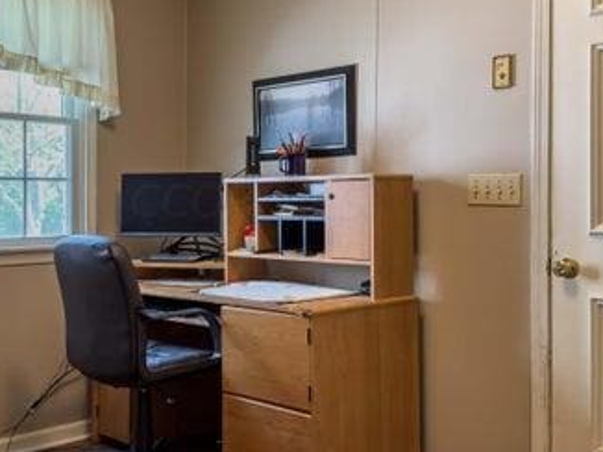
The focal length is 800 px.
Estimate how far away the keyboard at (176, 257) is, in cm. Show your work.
Endpoints: (143, 258), (210, 257)
True size ~ 31.1 cm
Apparent size = sqrt((210 - 143)**2 + (258 - 257)**2) = 67 px
Distance = focal length * true size / apparent size = 800 * 31.1 / 67 = 371.3 cm
